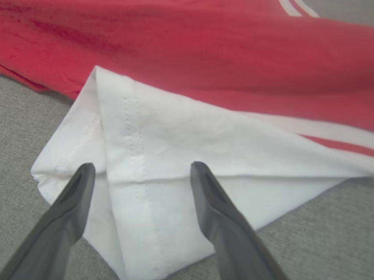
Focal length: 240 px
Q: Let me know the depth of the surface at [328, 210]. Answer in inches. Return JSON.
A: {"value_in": 4.7}
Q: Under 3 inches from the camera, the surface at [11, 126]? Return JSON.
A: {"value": false}
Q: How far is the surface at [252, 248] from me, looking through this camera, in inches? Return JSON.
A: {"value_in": 2.7}
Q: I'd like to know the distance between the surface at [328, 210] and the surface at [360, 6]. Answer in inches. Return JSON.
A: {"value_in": 7.6}
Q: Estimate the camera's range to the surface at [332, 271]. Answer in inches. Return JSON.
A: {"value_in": 4.2}
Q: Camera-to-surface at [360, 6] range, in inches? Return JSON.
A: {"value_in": 8.8}
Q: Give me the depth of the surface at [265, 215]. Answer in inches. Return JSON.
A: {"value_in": 4.7}
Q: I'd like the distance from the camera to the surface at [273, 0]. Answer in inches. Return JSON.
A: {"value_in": 8.4}
